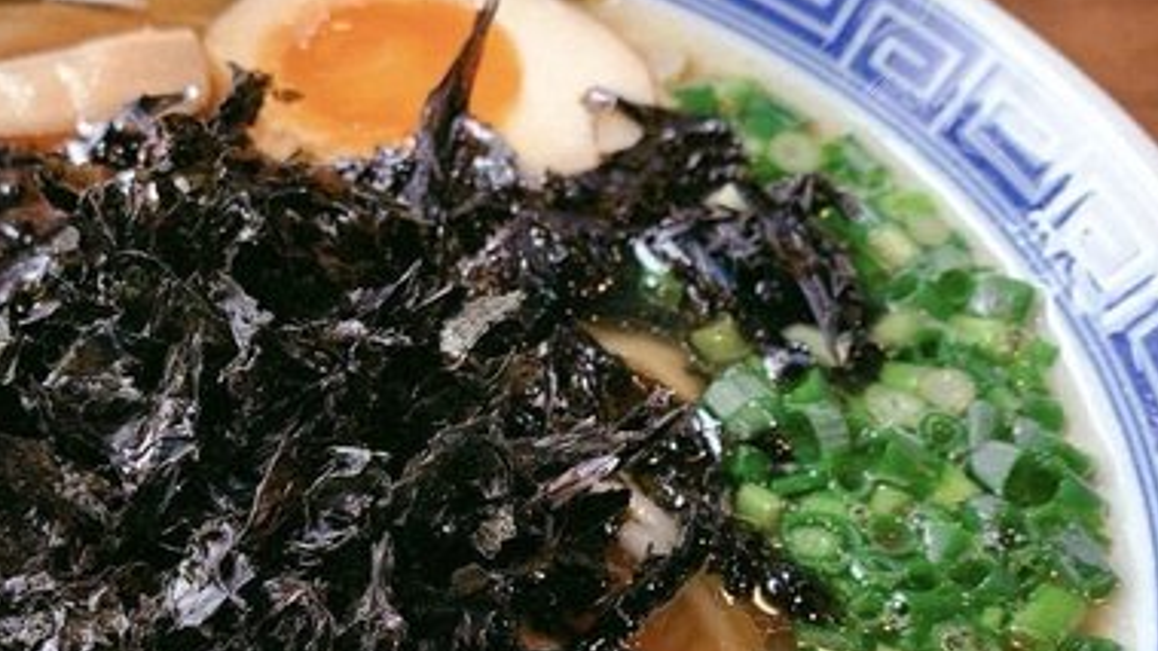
### What's the z-distance of the soft boiled egg half from the camera? Round it.
Approx. 0.32 metres

### What is the distance between the camera and the egg yolk? Round it.
Approx. 0.32 metres

